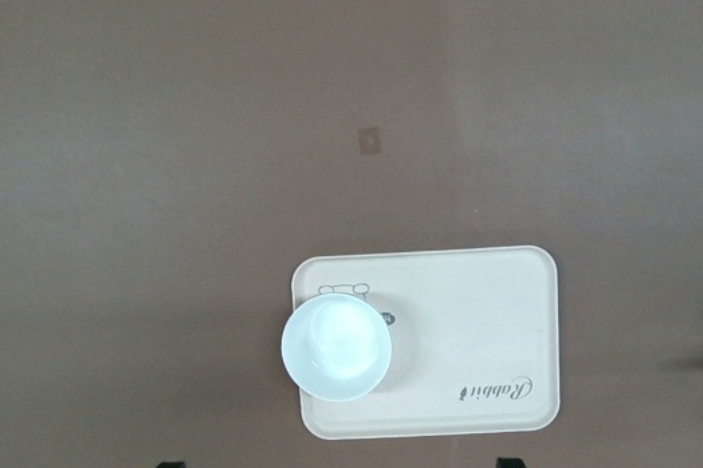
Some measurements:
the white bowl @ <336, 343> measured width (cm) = 11.8
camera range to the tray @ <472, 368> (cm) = 61.5
